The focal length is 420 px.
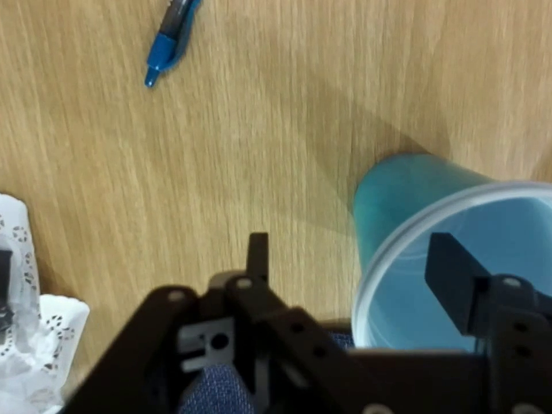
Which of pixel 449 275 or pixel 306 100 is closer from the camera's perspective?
pixel 449 275

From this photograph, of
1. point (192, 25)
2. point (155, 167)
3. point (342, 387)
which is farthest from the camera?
point (155, 167)

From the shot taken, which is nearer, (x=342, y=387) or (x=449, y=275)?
(x=342, y=387)

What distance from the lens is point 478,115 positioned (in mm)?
246

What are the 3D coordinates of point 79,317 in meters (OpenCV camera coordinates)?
(-0.126, 0.070, 0.267)

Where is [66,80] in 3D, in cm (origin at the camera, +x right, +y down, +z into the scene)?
(-12.0, -7.3, 24.1)

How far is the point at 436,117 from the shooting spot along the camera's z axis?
24.6 cm

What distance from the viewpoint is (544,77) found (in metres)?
0.239

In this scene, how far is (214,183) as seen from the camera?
261 millimetres

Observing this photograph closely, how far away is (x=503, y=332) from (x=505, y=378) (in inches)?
0.71

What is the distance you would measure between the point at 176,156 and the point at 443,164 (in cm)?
15.1

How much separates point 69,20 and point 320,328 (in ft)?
0.734

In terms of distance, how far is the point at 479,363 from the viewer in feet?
0.302

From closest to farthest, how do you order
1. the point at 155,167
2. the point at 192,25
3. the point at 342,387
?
the point at 342,387 < the point at 192,25 < the point at 155,167

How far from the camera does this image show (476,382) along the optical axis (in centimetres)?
8.7

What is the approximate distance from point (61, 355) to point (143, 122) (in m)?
0.157

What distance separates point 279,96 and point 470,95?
0.109 meters

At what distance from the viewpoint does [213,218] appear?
0.884 feet

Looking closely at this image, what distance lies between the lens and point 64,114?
24.7cm

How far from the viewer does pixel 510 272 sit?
0.202 meters

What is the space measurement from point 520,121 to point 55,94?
270 millimetres

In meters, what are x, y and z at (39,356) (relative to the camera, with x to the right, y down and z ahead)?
(-0.149, 0.095, 0.264)

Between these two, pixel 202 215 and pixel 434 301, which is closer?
pixel 434 301
